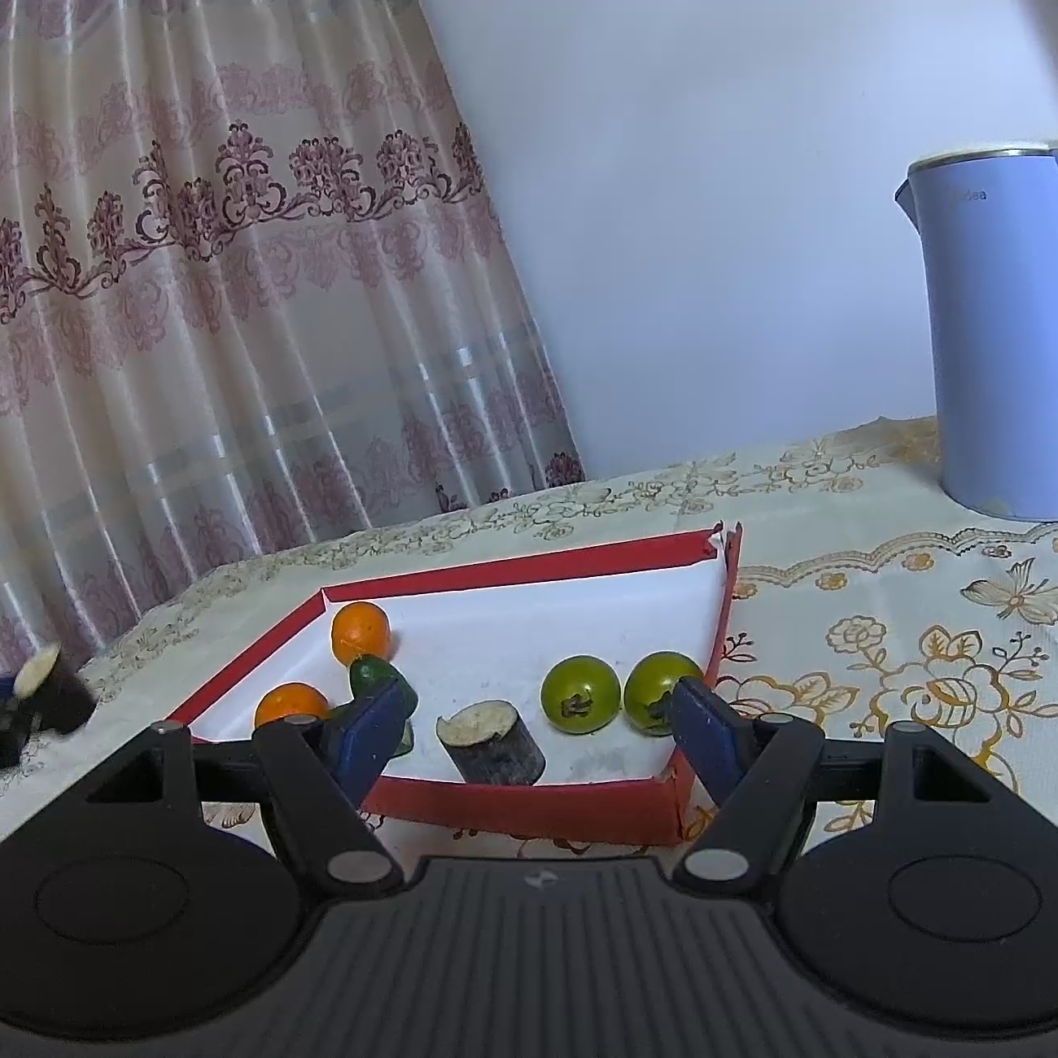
From the camera's view, does putting your hand on the right side of the blue electric kettle and pushing move the blue electric kettle toward the tomatoes? Yes.
If the picture were mirrored horizontally, on which side of the tomatoes would the blue electric kettle show up, left or right? Left.
If this picture were rotated 90 degrees clockwise, which of the blue electric kettle or the tomatoes would be further left? The tomatoes.
